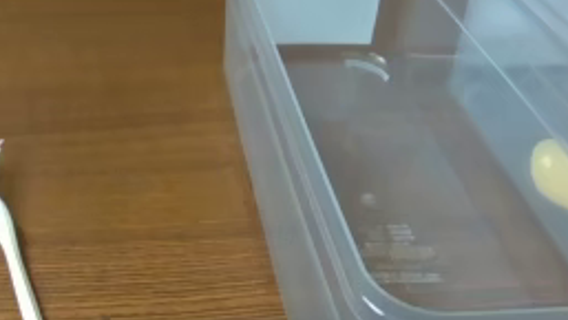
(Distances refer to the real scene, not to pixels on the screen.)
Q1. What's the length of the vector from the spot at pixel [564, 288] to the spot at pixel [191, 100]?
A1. 22.5 cm

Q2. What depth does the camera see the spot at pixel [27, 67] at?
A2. 44.6 cm

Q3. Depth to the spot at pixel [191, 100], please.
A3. 43.7 cm

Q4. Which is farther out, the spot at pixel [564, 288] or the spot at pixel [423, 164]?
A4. The spot at pixel [423, 164]

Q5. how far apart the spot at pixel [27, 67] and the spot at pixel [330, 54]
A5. 20.0 cm

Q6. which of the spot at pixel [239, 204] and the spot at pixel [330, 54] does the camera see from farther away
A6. The spot at pixel [330, 54]

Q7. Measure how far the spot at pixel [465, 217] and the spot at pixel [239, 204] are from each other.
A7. 11.4 cm

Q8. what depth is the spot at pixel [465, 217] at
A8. 38.0 cm

